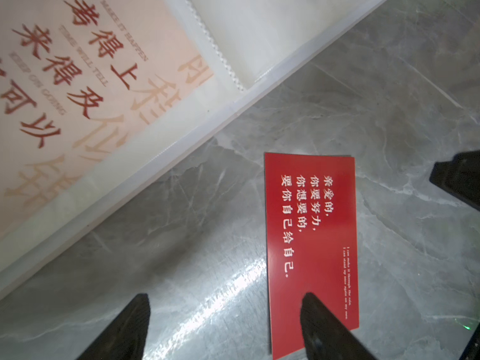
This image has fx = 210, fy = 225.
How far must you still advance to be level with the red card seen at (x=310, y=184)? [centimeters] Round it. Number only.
10
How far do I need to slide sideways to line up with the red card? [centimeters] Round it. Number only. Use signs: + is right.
+7
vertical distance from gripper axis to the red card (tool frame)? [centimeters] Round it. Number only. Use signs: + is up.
+1
